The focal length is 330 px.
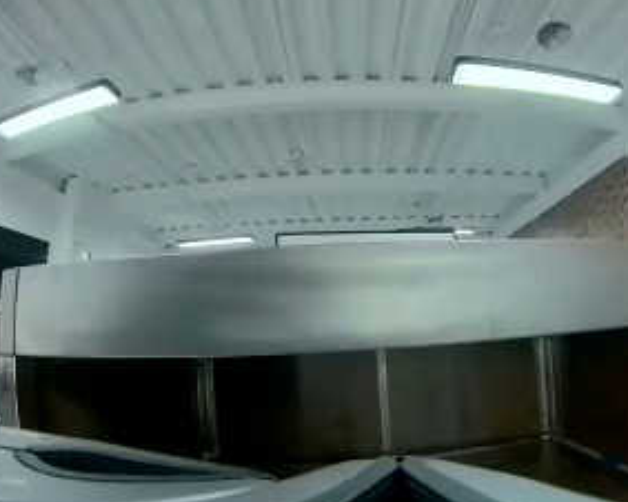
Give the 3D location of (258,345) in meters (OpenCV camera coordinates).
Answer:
(-0.041, 0.066, 0.237)

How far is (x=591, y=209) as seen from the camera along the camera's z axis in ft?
8.598

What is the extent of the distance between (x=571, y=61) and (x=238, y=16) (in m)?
2.324

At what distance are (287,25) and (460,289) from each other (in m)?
2.332

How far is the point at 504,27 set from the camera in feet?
5.816

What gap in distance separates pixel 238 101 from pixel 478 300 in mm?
2701

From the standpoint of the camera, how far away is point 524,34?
5.837 ft

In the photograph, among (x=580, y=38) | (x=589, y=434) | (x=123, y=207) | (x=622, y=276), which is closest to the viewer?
(x=622, y=276)

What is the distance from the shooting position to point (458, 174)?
3.702m

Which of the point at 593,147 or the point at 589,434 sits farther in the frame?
the point at 593,147

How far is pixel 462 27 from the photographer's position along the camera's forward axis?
1.854 m

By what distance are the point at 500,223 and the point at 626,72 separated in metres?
3.152

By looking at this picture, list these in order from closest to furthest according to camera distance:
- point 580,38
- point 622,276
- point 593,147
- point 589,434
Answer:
point 622,276 < point 589,434 < point 580,38 < point 593,147

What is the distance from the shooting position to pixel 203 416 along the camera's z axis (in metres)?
0.647

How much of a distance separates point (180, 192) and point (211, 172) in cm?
58.2

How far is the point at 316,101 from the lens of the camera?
8.099 ft

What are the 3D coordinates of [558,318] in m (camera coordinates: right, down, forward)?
(0.188, 0.050, 0.212)

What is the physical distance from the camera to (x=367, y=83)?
8.022 feet

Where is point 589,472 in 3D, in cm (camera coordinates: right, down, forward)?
(40.3, 33.6, 32.9)

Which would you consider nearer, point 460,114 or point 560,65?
point 560,65

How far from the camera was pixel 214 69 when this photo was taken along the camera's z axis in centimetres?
241.8

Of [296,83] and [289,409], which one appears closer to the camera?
[289,409]

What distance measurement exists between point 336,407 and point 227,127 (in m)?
2.985
